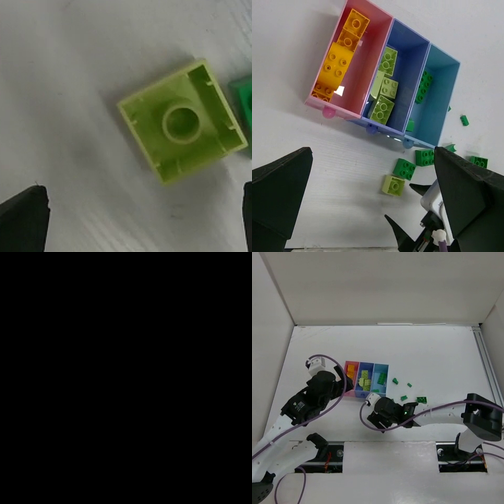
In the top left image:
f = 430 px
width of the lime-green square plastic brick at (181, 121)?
31 mm.
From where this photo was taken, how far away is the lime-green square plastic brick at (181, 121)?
141 mm.
